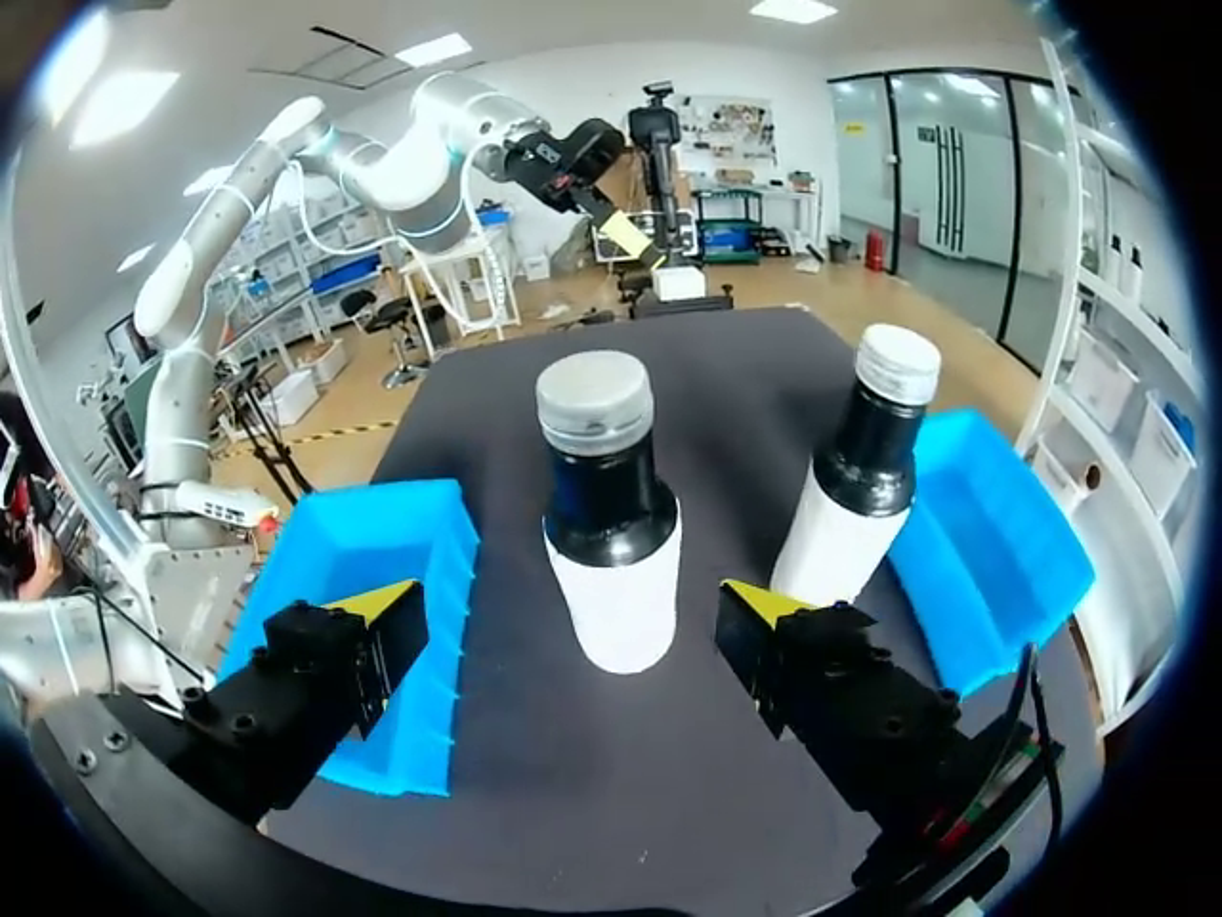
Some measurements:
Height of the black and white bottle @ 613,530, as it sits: 8 in
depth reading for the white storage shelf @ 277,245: 119 in
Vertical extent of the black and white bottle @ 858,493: 8 in
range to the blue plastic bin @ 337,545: 13 in
